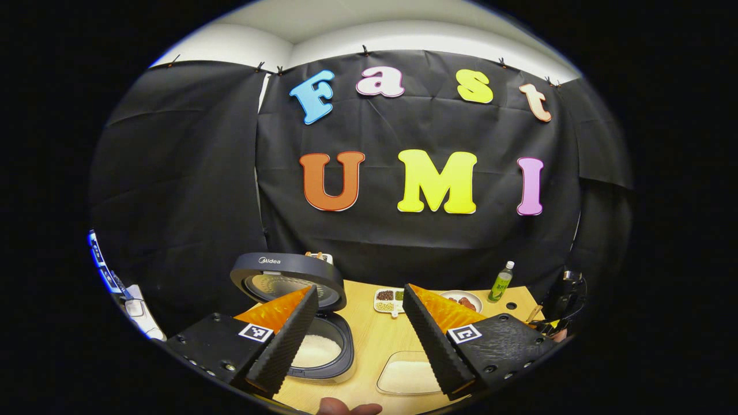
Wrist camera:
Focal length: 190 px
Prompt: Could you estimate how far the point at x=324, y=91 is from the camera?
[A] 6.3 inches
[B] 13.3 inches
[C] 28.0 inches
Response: [C] 28.0 inches

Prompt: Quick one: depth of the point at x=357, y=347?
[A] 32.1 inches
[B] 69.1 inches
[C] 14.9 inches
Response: [C] 14.9 inches

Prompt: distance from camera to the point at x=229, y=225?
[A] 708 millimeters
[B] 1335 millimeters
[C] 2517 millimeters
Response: [A] 708 millimeters

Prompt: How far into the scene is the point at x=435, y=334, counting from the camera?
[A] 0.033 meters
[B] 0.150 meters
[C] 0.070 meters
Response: [C] 0.070 meters

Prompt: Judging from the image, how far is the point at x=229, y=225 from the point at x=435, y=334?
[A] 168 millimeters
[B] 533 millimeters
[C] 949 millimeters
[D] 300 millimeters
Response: [C] 949 millimeters

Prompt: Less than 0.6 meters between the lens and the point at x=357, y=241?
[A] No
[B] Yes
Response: [A] No

